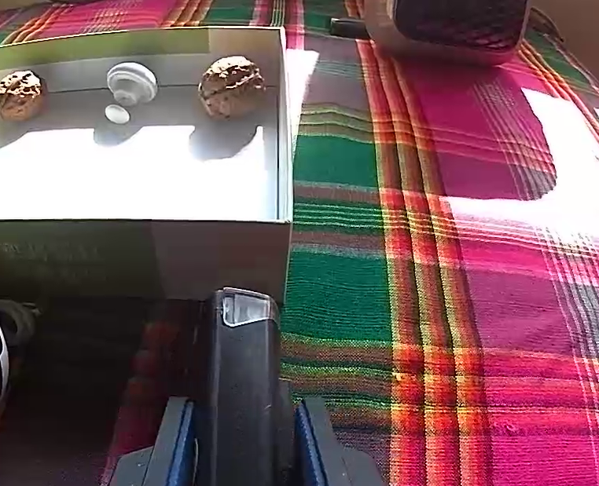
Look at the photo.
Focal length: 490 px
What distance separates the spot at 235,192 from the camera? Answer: Somewhere near 187 mm.
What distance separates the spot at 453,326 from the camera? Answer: Somewhere near 153 mm.
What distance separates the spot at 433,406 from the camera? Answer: Somewhere near 132 mm.
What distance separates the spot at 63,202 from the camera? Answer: Somewhere near 178 mm.
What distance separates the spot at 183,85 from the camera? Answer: Somewhere near 243 mm.
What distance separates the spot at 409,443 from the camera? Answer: Somewhere near 123 mm.
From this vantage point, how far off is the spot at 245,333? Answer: The depth is 115 mm.
